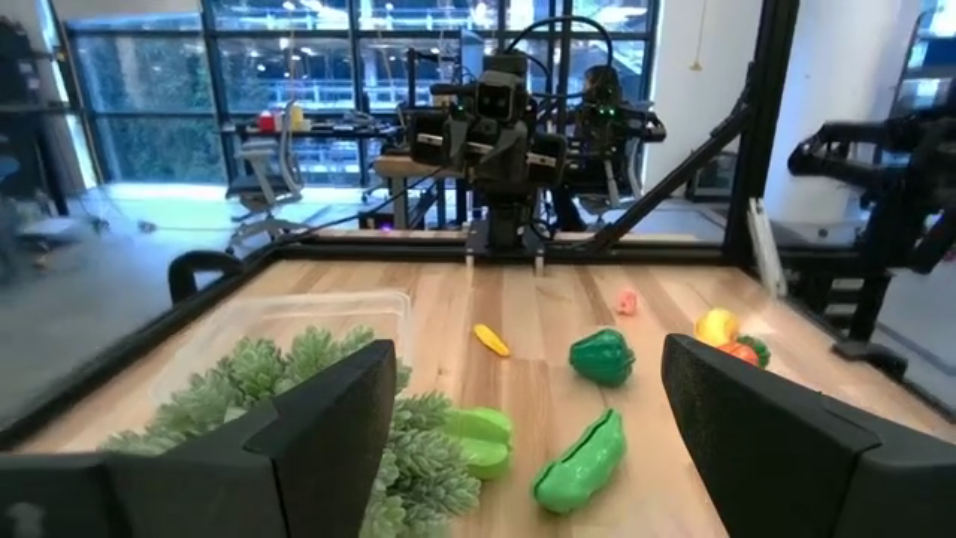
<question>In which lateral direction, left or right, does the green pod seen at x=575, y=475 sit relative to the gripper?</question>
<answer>Right</answer>
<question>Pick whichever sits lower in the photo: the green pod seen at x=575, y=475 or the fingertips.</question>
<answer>The green pod seen at x=575, y=475</answer>
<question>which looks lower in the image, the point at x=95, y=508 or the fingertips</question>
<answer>The point at x=95, y=508</answer>
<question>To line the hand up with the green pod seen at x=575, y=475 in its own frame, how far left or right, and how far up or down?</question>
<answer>Right by 4.7 cm, down by 16.4 cm</answer>
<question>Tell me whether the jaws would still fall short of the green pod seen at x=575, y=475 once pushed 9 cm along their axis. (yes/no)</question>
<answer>Yes</answer>
